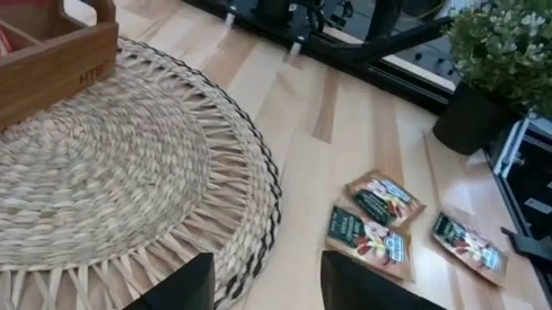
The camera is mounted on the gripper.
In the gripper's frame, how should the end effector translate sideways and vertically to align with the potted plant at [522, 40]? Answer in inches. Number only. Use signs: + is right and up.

10.9, 3.5

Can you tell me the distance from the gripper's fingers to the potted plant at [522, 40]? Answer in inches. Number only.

16.6

